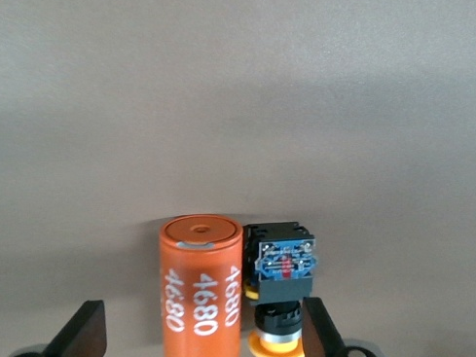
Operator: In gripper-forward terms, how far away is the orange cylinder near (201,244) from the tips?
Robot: Estimated 1.3 inches.
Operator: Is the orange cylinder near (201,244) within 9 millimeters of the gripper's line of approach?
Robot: no
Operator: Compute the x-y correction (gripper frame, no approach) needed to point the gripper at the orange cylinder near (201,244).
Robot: It's 0.2 inches to the left and 0.8 inches up.
